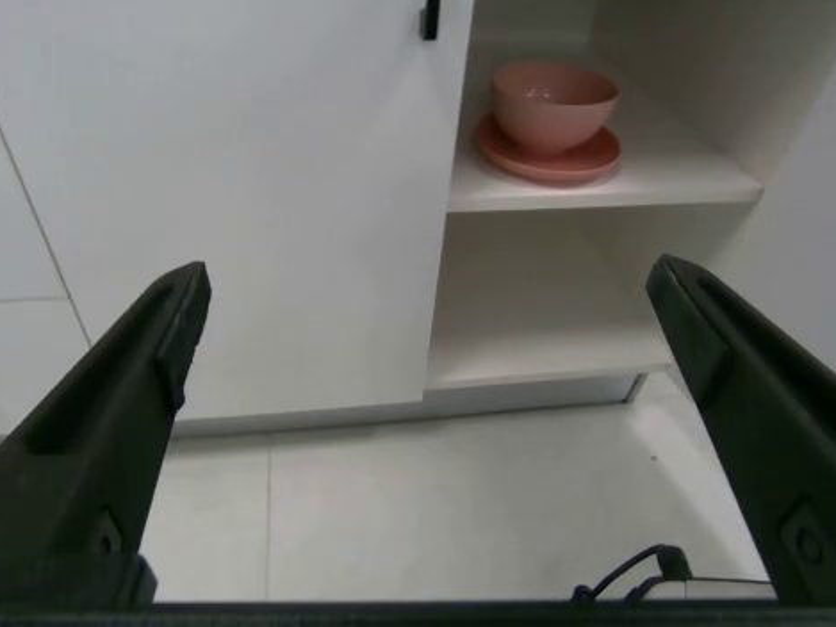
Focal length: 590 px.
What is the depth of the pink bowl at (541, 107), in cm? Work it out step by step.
Actual span ~ 12.6 cm
Edges: (494, 107), (614, 107)
Span in the image = 614 - 494 = 120 px
Distance from the camera = focal length * actual span / span in the image = 590 * 12.6 / 120 = 62.0 cm
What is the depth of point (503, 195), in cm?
61.6
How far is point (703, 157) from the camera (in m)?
0.701
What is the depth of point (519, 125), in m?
0.643
